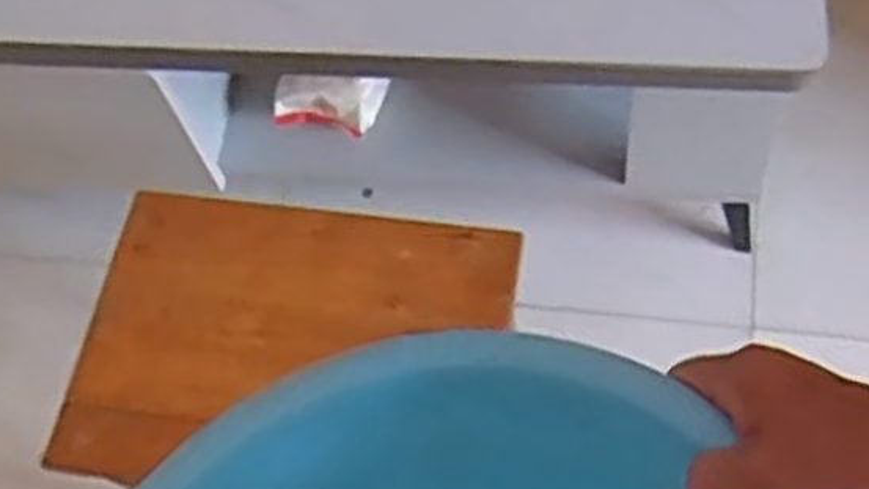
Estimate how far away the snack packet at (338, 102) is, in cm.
125.5
